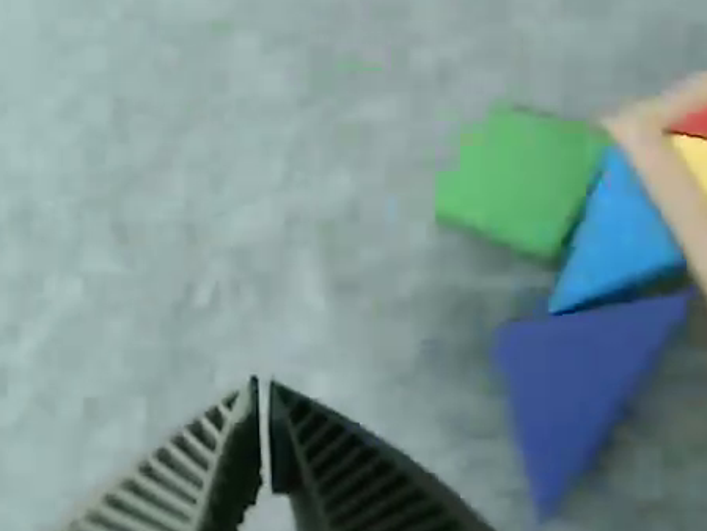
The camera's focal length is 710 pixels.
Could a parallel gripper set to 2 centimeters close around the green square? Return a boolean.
False
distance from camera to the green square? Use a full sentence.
The green square sits 18.5 centimeters from the camera.
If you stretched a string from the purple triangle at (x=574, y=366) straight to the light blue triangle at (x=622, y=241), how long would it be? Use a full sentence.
The distance from the purple triangle at (x=574, y=366) to the light blue triangle at (x=622, y=241) is 3.3 centimeters.
